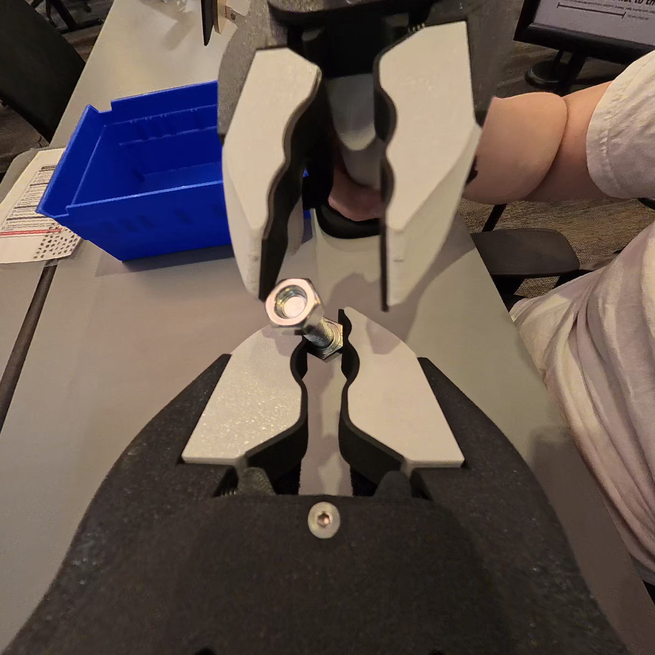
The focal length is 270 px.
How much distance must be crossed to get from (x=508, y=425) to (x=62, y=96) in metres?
1.411

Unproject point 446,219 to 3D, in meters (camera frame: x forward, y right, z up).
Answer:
(0.076, 0.033, 0.030)

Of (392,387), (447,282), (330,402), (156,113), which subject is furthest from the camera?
(156,113)

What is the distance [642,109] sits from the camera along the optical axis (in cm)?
22.3

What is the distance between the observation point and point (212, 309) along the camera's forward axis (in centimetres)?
34.5

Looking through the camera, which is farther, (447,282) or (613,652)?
(447,282)

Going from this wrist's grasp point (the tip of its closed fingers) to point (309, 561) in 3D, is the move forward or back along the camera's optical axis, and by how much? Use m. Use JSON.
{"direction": "back", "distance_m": 0.100}

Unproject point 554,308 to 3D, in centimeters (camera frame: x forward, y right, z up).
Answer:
(33.4, 27.6, 2.3)

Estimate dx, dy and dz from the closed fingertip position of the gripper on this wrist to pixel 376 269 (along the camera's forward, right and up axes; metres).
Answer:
(0.200, 0.063, 0.065)

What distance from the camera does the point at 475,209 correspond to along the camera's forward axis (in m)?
1.281

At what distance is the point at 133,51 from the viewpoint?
768 millimetres

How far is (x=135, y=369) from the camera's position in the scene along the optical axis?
1.052 ft

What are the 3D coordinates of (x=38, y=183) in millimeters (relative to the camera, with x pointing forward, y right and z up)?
(495, -521, 259)

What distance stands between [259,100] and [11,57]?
1.254 meters

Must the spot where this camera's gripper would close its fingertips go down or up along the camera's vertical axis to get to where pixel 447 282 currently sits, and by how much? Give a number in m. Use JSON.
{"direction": "up", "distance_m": 0.045}

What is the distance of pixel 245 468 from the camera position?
62 mm

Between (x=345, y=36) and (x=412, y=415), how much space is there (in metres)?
0.133

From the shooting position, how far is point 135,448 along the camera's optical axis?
0.211 feet

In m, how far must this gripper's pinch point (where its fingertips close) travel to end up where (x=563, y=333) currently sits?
0.298

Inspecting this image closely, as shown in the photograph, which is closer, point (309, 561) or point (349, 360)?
point (309, 561)

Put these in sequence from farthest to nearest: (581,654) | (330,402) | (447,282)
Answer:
1. (447,282)
2. (330,402)
3. (581,654)

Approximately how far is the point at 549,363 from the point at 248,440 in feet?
1.140

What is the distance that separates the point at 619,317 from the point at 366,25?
302 mm

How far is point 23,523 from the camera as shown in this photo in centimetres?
26.4

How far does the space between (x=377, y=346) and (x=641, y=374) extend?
0.881 ft

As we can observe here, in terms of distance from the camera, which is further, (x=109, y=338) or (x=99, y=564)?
(x=109, y=338)

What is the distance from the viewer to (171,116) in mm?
403
